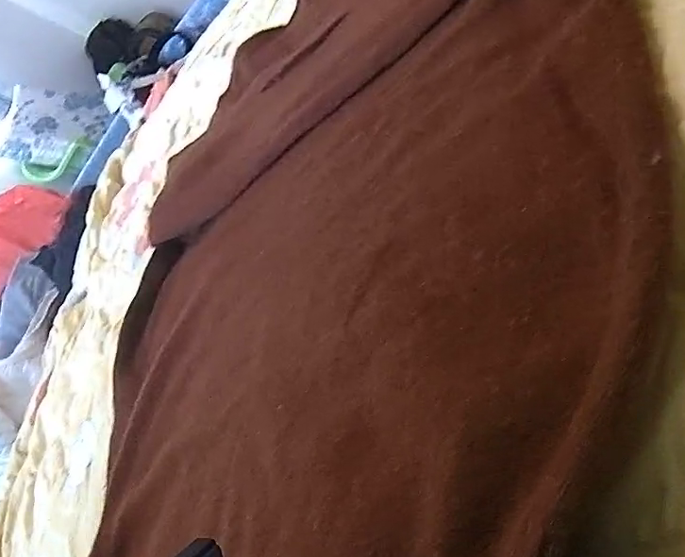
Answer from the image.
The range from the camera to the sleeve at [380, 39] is 33.6 centimetres.
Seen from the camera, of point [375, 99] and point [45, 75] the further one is point [45, 75].
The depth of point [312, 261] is 29.2 centimetres.
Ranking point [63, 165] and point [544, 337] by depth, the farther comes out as point [63, 165].
